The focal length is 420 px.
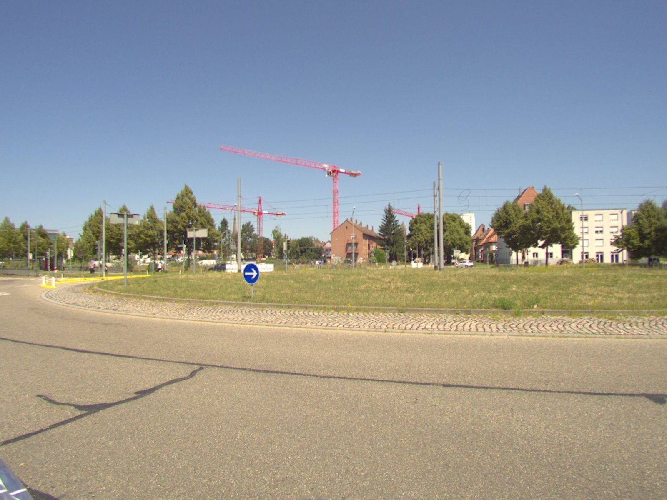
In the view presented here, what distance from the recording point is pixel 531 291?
13.5 meters

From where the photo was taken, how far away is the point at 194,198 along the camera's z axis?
73.4m

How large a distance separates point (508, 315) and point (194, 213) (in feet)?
229

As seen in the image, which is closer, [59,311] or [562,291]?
[59,311]

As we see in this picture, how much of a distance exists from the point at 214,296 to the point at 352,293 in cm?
447

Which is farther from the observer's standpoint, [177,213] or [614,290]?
[177,213]

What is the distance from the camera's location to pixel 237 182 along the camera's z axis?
37.8 meters

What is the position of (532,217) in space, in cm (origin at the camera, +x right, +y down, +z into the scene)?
(2925, -470, 6265)

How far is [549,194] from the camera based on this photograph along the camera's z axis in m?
63.9

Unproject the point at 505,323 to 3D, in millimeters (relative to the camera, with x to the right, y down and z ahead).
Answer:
(3374, 1405, 8338)

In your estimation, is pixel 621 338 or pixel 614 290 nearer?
pixel 621 338

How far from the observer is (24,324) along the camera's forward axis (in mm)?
9453

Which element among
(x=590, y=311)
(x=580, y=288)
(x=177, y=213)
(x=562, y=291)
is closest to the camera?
(x=590, y=311)

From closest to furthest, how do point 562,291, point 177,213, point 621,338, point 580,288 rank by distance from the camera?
point 621,338, point 562,291, point 580,288, point 177,213

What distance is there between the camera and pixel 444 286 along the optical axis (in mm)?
15697

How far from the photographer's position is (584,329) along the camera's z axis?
769 cm

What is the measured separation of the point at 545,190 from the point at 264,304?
64.0 metres

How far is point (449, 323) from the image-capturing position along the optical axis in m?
8.48

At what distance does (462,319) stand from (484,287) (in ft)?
22.1

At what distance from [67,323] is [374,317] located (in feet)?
23.4

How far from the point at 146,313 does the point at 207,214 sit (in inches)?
2580

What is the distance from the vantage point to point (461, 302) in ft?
34.1

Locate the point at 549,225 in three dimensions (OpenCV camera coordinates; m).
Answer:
(30.97, -3.42, 61.45)
